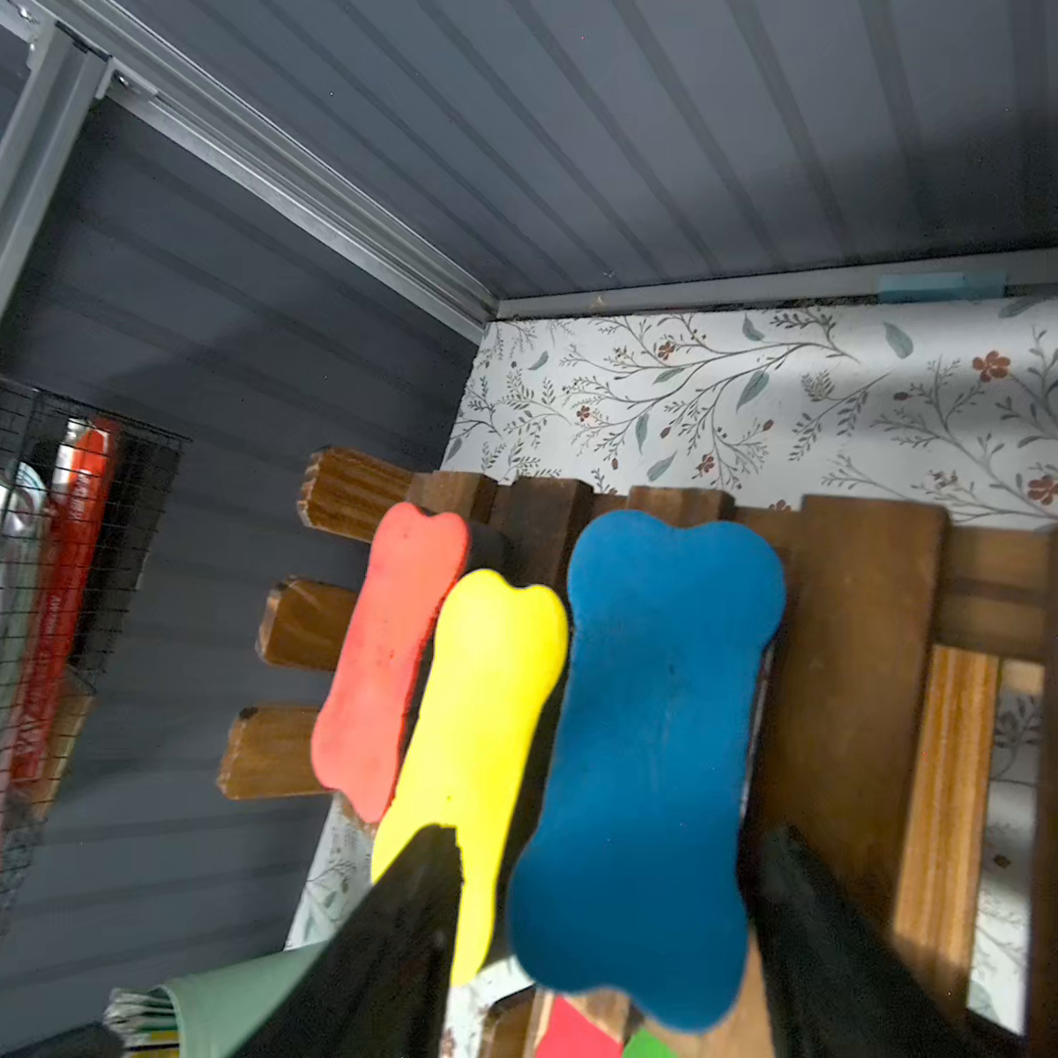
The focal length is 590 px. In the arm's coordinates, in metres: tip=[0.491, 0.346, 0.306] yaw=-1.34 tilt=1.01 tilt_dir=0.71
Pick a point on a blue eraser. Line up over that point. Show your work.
Blue eraser: pixel (651, 733)
Spot straight below the gripper: (615, 858)
Gap right in the picture ≈ 0.007 m
Gap up in the picture ≈ 0.018 m
Picture right, in the arm's axes = (cos(yaw), sin(yaw)) = (cos(-1.34), sin(-1.34)) = (0.229, -0.973)
Picture up, in the arm's axes = (-sin(yaw), cos(yaw)) = (0.973, 0.229)
Move = gap right × picture right + gap up × picture up = 0.007 × (0.229, -0.973) + 0.018 × (0.973, 0.229) = (0.019, -0.003) m
New position = tip + move = (0.491, 0.346) + (0.019, -0.003) = (0.510, 0.343) m
Distance to move = √(0.019² + (-0.003)²) = 0.019 m
Lined up to begin with (within 0.02 m)? 0.019 < 0.02, so yes
